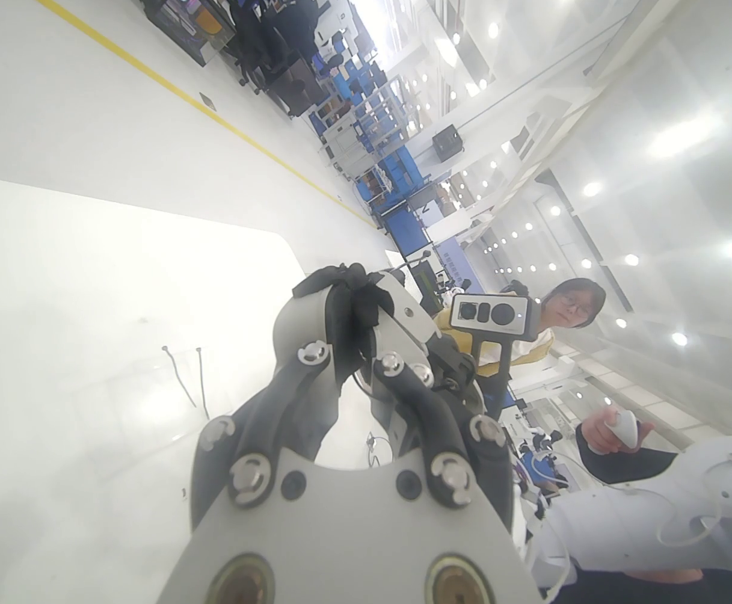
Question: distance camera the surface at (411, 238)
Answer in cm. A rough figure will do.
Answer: 643cm.

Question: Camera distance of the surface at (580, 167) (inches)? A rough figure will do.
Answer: 303in.

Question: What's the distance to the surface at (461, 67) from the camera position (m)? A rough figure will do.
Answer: 6.63m.

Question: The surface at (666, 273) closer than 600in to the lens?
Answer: Yes.

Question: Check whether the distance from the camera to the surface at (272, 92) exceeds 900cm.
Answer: No.

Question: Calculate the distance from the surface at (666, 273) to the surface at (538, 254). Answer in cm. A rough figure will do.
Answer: 299cm.

